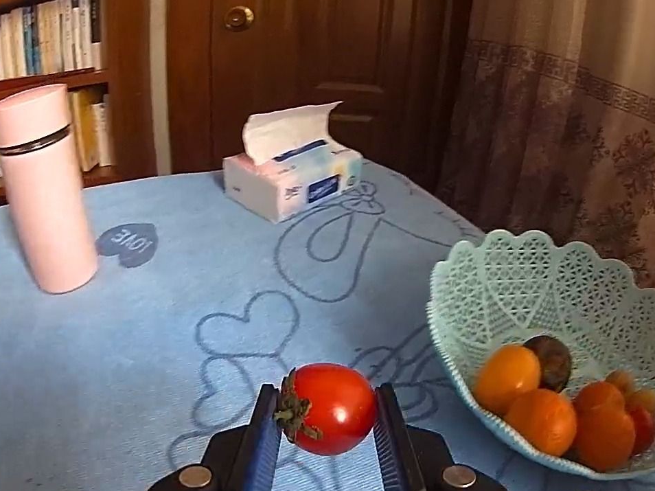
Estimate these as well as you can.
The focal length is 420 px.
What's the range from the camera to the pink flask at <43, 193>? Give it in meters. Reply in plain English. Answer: The distance from the camera to the pink flask at <43, 193> is 0.251 meters.
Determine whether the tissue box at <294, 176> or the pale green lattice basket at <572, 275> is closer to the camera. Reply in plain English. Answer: Of the tissue box at <294, 176> and the pale green lattice basket at <572, 275>, the one in front from the camera's view is the pale green lattice basket.
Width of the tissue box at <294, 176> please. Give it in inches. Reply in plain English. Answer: The tissue box at <294, 176> is approximately 5.1 inches in width.
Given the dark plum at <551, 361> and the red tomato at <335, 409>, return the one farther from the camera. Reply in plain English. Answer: Of the pair the dark plum at <551, 361> and the red tomato at <335, 409>, the one farther out is the dark plum.
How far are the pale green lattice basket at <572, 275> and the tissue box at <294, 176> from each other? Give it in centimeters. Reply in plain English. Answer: Straight-line distance, the pale green lattice basket at <572, 275> to the tissue box at <294, 176>: 26.9 centimeters.
